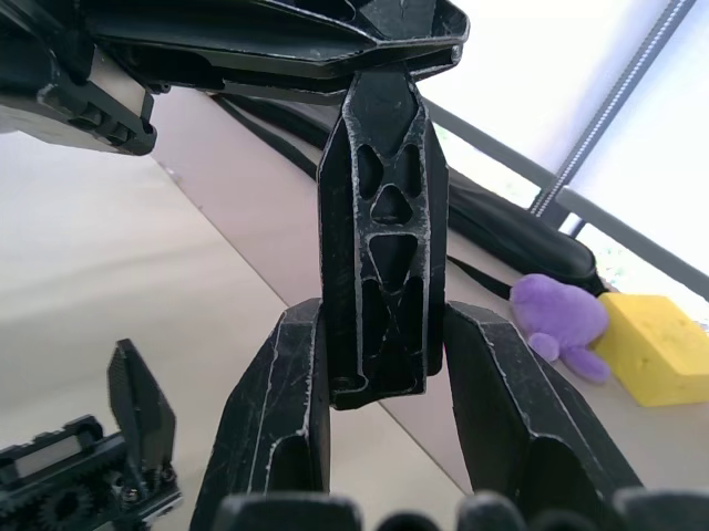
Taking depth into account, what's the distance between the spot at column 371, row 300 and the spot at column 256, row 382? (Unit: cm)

3.0 cm

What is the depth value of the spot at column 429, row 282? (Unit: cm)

9.0 cm

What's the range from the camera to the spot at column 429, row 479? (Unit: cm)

26.2 cm

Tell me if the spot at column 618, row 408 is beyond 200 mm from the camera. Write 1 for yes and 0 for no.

1

